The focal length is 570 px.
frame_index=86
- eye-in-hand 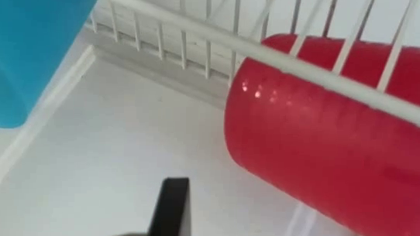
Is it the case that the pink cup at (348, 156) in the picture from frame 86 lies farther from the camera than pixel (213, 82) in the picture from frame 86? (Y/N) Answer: N
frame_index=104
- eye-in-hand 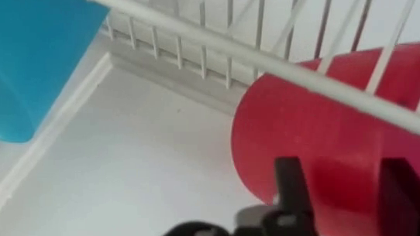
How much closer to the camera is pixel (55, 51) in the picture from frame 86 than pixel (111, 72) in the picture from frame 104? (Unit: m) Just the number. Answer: 0.09
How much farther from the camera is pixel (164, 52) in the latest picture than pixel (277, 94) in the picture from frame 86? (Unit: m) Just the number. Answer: 0.10
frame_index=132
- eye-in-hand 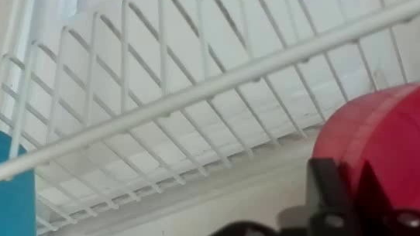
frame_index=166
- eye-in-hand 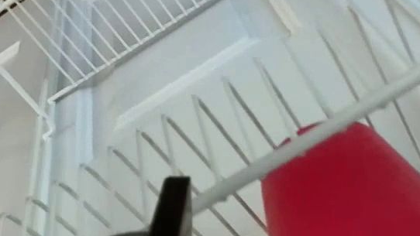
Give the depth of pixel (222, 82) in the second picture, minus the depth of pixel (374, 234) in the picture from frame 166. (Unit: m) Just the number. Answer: 0.12
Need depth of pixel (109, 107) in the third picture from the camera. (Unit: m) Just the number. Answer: 0.37
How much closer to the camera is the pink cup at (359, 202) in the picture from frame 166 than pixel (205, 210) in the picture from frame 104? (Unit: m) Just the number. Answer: 0.07
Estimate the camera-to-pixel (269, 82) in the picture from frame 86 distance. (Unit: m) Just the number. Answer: 0.20
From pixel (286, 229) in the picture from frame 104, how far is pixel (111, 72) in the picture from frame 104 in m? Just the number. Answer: 0.19
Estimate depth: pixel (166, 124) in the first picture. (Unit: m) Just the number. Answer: 0.29
